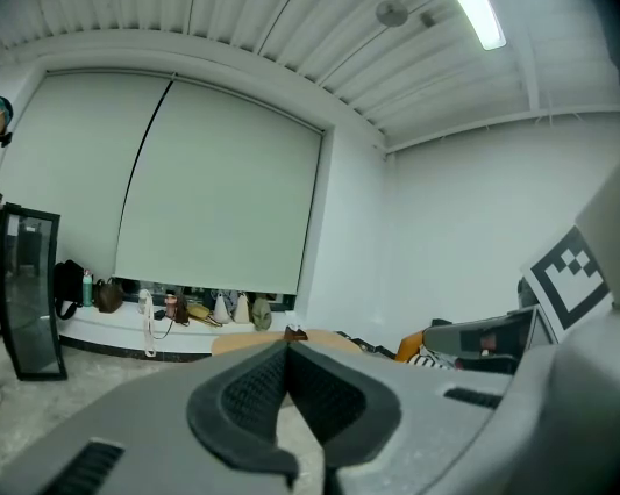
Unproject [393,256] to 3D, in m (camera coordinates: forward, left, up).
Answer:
(2.241, -1.105, -0.107)

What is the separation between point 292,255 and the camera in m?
1.85

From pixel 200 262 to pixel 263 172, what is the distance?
1046mm

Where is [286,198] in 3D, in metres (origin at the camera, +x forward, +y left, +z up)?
(1.798, 0.237, 0.521)

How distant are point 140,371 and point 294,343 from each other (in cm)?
161.1

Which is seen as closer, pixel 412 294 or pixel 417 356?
pixel 417 356

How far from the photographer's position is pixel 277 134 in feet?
5.65

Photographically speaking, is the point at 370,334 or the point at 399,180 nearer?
the point at 370,334

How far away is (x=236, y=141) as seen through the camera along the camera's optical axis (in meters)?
1.47

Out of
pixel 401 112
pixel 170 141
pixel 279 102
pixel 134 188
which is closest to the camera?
pixel 134 188

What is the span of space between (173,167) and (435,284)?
2829 mm

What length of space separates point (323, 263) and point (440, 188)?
5.612ft

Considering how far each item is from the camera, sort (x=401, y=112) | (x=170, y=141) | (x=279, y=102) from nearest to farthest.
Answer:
(x=170, y=141)
(x=279, y=102)
(x=401, y=112)

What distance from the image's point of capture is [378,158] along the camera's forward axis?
242.5 centimetres

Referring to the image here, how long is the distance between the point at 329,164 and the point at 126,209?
2.02 m

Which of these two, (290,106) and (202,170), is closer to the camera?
(202,170)

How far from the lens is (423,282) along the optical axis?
1.87 meters

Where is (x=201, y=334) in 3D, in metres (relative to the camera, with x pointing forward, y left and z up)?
(1.148, 0.851, -0.695)

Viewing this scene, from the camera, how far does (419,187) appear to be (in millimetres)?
2122

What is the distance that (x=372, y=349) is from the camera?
1.99 meters

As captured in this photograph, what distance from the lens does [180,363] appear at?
1038 mm

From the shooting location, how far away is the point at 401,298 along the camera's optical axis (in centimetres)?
202.5

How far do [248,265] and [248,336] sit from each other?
2.346 ft
